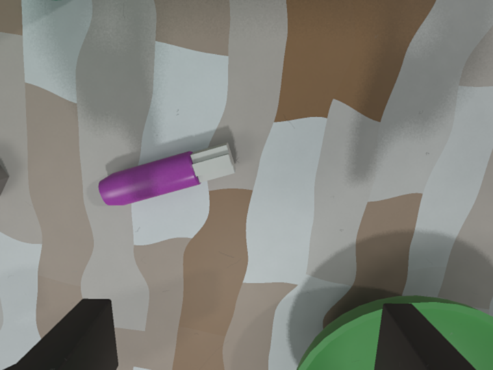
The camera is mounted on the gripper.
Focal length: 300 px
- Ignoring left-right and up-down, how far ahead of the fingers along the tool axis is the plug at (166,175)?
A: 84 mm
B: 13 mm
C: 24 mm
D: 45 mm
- D
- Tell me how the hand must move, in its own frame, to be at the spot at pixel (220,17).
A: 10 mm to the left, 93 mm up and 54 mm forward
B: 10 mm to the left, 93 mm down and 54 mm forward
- A
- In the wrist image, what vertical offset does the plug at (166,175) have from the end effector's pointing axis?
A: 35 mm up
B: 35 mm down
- A
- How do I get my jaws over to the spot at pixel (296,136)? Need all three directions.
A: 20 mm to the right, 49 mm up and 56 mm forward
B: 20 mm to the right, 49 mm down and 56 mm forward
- A
